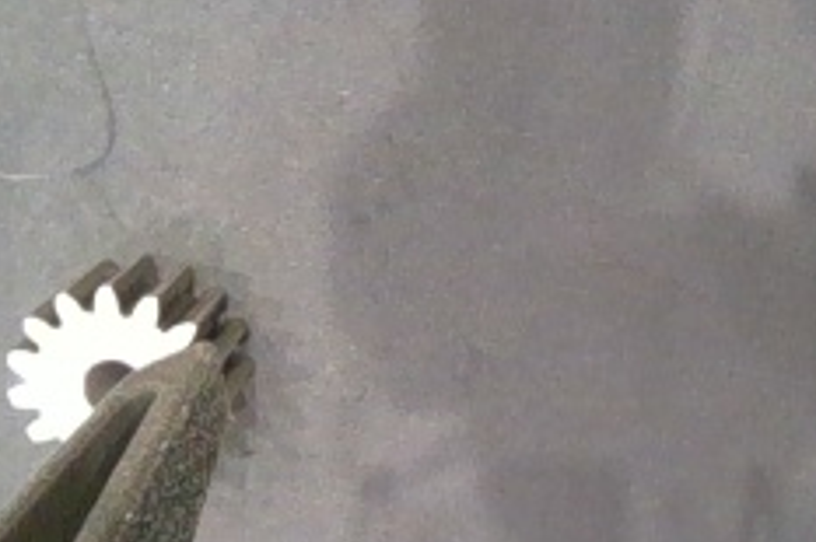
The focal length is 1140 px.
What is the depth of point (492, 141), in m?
0.271
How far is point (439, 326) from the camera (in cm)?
29.0
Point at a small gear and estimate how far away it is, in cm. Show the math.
Location: (99, 337)
Opposite edges: (11, 404), (187, 272)
Span in pixels = sqrt((187 - 11)**2 + (404 - 272)**2) = 220 px
Real span ~ 5.1 cm
Distance = focal length * real span / span in pixels = 1140 * 5.1 / 220 = 26.4 cm
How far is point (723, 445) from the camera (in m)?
0.305
